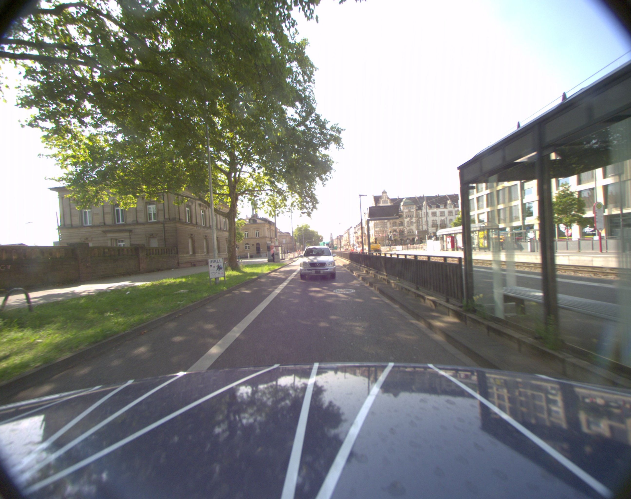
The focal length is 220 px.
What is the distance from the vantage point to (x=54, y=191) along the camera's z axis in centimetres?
2405

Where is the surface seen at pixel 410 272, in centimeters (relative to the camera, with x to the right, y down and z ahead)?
(267, 58, 632)

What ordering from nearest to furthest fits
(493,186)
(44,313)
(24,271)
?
(493,186)
(44,313)
(24,271)

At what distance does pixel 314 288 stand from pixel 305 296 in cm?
155

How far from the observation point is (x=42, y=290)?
12.2 m

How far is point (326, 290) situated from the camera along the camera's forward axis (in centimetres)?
880

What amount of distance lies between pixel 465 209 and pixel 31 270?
1979 centimetres

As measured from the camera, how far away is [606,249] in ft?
44.6

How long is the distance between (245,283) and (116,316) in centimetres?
531

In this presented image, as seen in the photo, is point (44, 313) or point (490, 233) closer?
point (490, 233)

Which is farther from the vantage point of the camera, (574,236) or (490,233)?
(574,236)

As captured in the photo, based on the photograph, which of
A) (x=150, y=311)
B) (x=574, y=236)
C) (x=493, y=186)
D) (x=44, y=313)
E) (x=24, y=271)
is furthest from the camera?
(x=574, y=236)

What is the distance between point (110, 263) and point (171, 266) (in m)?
6.65

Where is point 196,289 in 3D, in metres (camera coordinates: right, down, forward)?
(-5.52, 1.70, 10.17)

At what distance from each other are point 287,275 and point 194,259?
18.2m

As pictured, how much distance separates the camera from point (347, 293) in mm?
8451

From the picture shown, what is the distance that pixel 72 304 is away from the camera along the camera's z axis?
8.22m

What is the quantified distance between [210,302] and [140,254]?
55.1 ft

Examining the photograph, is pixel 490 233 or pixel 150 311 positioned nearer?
pixel 490 233

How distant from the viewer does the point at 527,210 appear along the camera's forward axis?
44828 millimetres

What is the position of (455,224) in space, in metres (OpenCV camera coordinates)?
(28.39, -5.57, 45.46)

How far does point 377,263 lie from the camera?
9903mm

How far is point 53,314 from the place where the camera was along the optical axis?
6.27 metres
